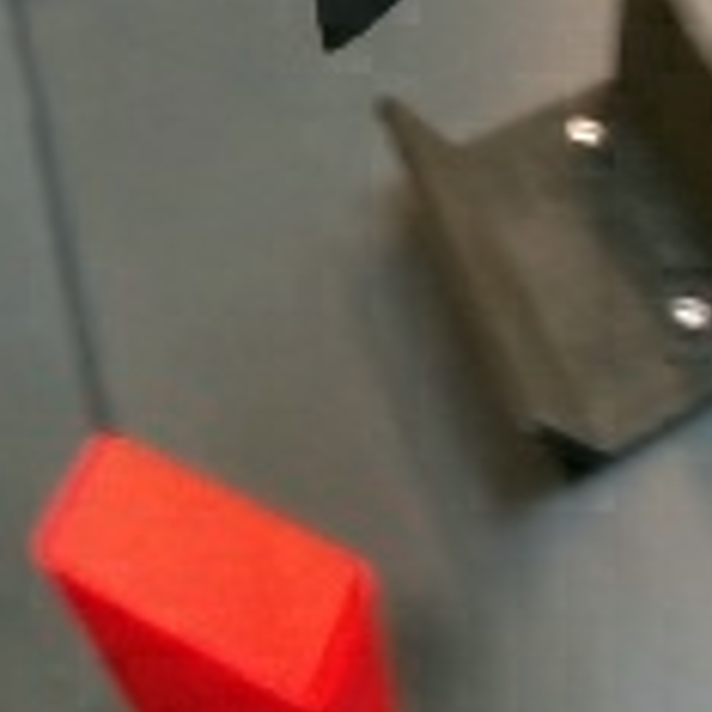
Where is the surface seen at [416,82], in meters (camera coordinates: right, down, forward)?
(0.026, -0.086, 0.400)

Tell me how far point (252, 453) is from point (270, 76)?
143mm

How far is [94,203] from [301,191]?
0.080 metres

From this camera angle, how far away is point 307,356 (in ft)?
1.115

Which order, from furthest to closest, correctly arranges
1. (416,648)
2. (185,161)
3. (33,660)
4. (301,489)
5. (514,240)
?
(185,161), (514,240), (301,489), (416,648), (33,660)

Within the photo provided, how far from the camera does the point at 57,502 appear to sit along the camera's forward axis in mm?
298

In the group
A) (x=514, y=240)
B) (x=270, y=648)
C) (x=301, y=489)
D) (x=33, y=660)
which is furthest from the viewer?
(x=514, y=240)

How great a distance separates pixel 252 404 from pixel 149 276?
0.063 metres

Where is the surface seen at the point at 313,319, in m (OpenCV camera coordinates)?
(-0.014, -0.010, 0.347)

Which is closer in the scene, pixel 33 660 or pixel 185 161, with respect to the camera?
pixel 33 660

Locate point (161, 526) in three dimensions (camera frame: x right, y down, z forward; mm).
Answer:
(-38, 25, 196)

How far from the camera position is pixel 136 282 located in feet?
1.197

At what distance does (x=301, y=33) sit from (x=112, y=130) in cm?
8.5

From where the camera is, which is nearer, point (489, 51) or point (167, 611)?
point (167, 611)

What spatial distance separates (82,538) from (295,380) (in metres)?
0.144

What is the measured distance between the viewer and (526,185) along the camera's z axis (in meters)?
0.356

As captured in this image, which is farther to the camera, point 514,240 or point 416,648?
point 514,240

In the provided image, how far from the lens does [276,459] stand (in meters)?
0.322

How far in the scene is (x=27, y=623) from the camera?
26.8 centimetres

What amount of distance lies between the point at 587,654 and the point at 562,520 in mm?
35

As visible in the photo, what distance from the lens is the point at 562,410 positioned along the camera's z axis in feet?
0.952

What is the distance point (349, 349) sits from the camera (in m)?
0.338

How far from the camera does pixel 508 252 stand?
0.341m
